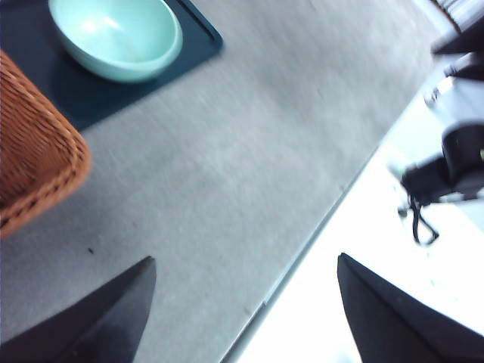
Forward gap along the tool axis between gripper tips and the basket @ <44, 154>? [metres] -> About 0.167 m
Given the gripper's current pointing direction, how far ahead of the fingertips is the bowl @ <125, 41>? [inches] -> About 12.8 in
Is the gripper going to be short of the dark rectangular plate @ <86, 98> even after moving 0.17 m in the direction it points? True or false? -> True
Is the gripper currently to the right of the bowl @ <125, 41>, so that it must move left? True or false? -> True
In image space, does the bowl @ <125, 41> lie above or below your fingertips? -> Above
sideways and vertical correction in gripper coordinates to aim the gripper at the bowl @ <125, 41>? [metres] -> 0.142 m to the left; 0.084 m up
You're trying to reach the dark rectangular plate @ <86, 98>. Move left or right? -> Left
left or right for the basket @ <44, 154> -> Left
